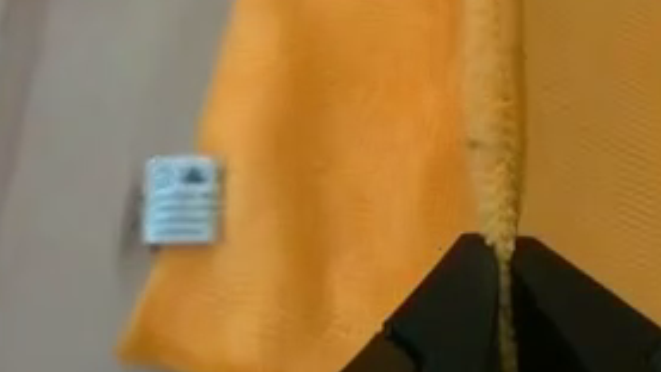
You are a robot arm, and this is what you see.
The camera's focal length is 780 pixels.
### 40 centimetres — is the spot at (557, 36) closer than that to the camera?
yes

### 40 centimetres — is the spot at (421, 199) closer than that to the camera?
yes

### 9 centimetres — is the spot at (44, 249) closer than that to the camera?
no

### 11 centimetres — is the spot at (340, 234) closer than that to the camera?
no

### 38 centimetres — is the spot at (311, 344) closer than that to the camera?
yes

